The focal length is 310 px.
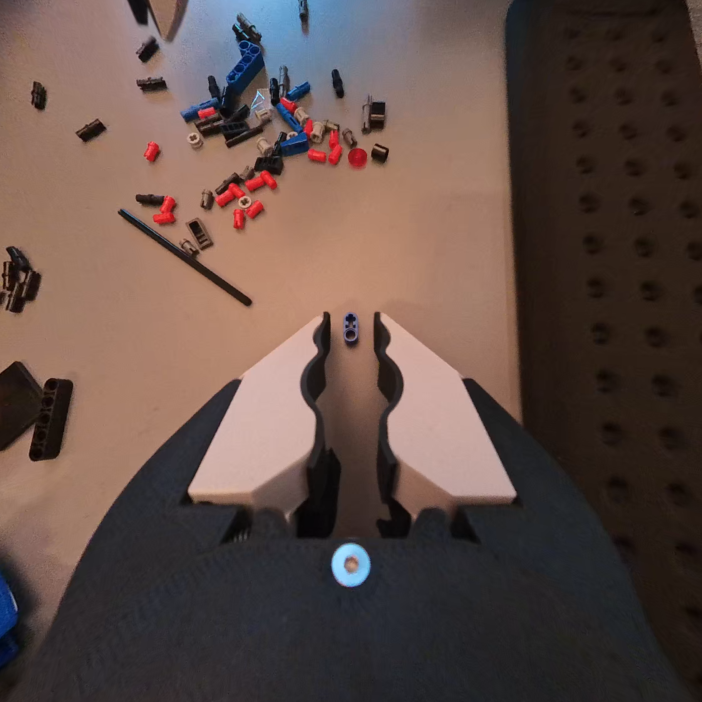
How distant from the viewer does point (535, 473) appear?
6.7cm

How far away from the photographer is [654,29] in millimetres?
169

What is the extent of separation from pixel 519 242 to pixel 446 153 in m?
0.07

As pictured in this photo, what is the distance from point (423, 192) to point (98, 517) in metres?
0.24

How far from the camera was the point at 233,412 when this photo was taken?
0.08 m

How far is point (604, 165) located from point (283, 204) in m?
0.17

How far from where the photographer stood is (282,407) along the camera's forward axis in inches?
3.32

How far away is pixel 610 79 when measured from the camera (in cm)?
16.3

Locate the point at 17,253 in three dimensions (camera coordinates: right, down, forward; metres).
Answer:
(-0.184, -0.054, 0.173)

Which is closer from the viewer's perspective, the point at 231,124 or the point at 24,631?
the point at 24,631

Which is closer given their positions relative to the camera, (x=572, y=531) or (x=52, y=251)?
(x=572, y=531)

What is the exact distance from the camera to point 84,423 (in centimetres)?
15.8

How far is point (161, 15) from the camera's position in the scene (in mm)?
165

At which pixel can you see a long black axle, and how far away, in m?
[184, 258], 0.169 m

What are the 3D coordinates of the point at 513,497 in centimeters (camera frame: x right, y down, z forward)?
(3.3, 3.0, 6.3)

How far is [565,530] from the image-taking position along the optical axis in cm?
5.7

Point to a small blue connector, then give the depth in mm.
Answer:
(351, 327), 159 mm

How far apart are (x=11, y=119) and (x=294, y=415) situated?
280 millimetres

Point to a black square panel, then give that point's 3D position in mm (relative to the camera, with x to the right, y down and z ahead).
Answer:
(8,404), at (-173, 27, 158)

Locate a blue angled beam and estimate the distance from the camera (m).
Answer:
[246,64], 0.189 m

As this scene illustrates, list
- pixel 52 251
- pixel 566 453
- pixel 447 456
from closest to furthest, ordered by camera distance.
pixel 447 456
pixel 566 453
pixel 52 251
